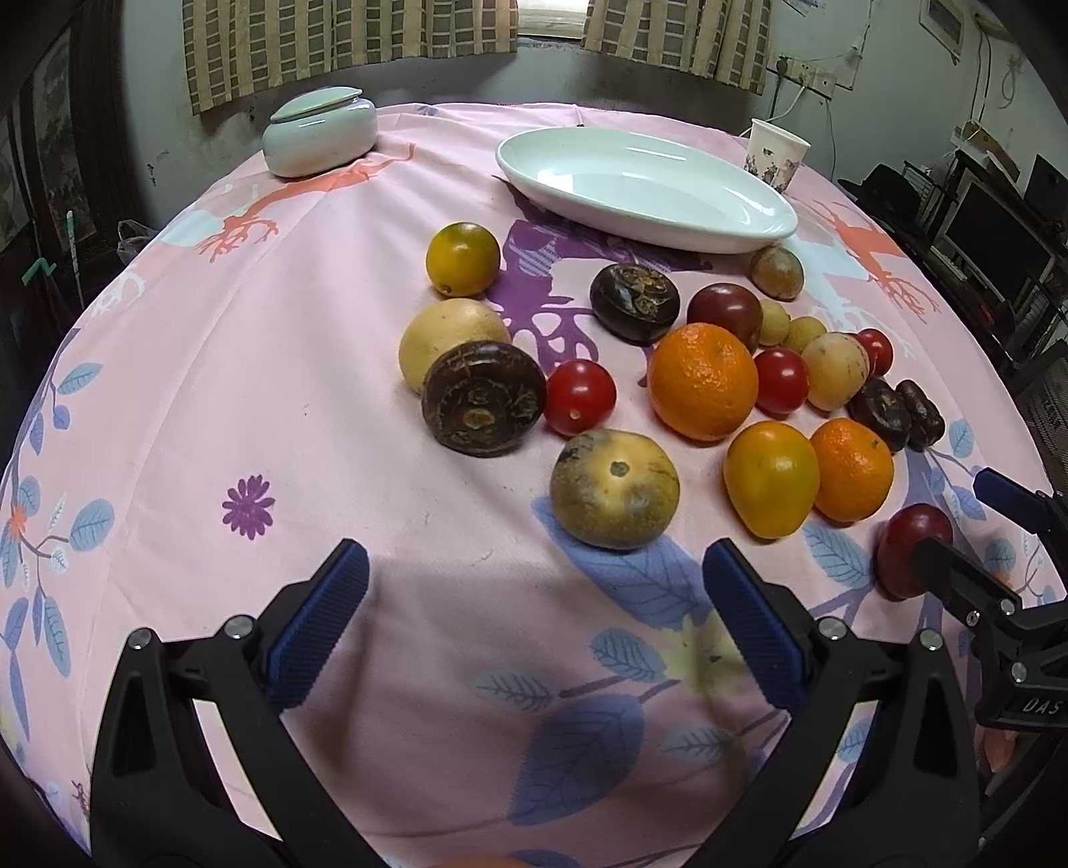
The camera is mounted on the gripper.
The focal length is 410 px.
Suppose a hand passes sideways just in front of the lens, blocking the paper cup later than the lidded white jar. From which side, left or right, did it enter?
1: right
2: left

2

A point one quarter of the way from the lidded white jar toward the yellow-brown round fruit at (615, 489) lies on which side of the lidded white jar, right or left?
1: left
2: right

2

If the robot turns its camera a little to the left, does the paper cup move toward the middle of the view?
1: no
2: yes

1

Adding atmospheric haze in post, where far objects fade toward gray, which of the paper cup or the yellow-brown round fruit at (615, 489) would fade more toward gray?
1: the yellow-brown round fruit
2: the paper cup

2

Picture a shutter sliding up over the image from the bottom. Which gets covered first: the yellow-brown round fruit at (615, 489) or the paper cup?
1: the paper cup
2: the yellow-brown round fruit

2

